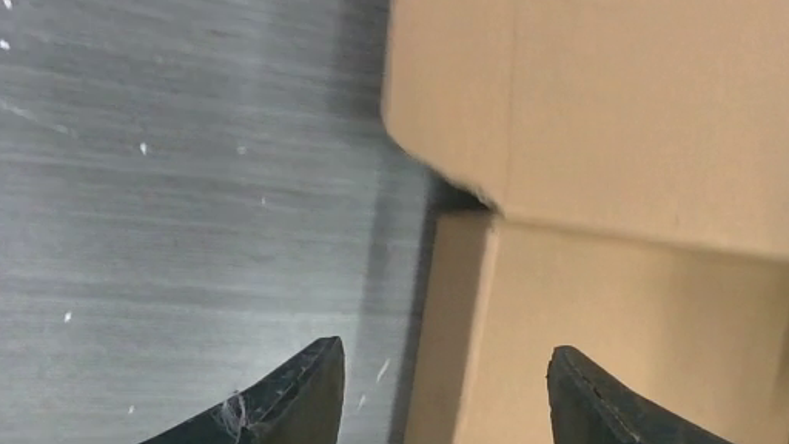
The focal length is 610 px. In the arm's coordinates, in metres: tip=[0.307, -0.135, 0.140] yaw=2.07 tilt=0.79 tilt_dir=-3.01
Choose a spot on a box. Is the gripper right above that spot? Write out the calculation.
Box: pixel (706, 333)
Spot straight below the gripper: (342, 272)
Error right in the image ~ 0.206 m
Error up in the image ~ -0.043 m
Image right, in the arm's axes = (cos(yaw), sin(yaw)) = (cos(2.07), sin(2.07)) = (-0.479, 0.878)
Image up, in the arm's axes = (-sin(yaw), cos(yaw)) = (-0.878, -0.479)
Move = error right * image right + error up * image up = 0.206 * (-0.479, 0.878) + (-0.043) * (-0.878, -0.479) = (-0.061, 0.201) m
New position = tip + move = (0.307, -0.135) + (-0.061, 0.201) = (0.246, 0.066) m
Length of the move = sqrt((-0.061)**2 + 0.201**2) = 0.210 m
Lined up (within 0.02 m)? 0.210 >= 0.02, so no
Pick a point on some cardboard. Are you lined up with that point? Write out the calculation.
Cardboard: pixel (711, 79)
Spot straight below the gripper: (342, 272)
Error right in the image ~ 0.158 m
Error up in the image ~ 0.088 m
Image right, in the arm's axes = (cos(yaw), sin(yaw)) = (cos(2.07), sin(2.07)) = (-0.479, 0.878)
Image up, in the arm's axes = (-sin(yaw), cos(yaw)) = (-0.878, -0.479)
Move = error right * image right + error up * image up = 0.158 * (-0.479, 0.878) + 0.088 * (-0.878, -0.479) = (-0.153, 0.097) m
New position = tip + move = (0.307, -0.135) + (-0.153, 0.097) = (0.154, -0.038) m
Length of the move = sqrt((-0.153)**2 + 0.097**2) = 0.181 m
Lined up (within 0.02 m)? 0.181 >= 0.02, so no
